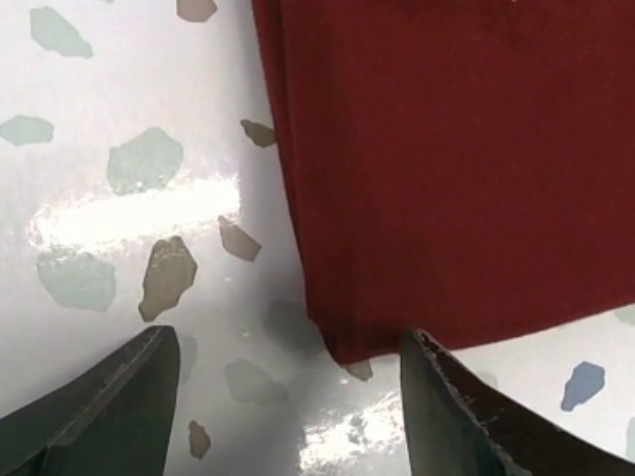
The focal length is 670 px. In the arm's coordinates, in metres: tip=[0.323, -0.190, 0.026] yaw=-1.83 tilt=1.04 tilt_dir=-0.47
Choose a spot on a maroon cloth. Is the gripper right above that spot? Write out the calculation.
Maroon cloth: pixel (562, 40)
Spot straight below the gripper: (265, 343)
Gap right in the image ≈ 0.089 m
Gap up in the image ≈ 0.092 m
Image right, in the arm's axes = (cos(yaw), sin(yaw)) = (cos(-1.83), sin(-1.83)) = (-0.256, -0.967)
Image up, in the arm's axes = (-sin(yaw), cos(yaw)) = (0.967, -0.256)
Move = gap right × image right + gap up × image up = 0.089 × (-0.256, -0.967) + 0.092 × (0.967, -0.256) = (0.066, -0.110) m
Goal = tip + move = (0.323, -0.190) + (0.066, -0.110) = (0.389, -0.300) m
Length of the move = √(0.066² + (-0.110)²) = 0.128 m
Lined up (within 0.02 m)? 0.128 ≥ 0.02, so no
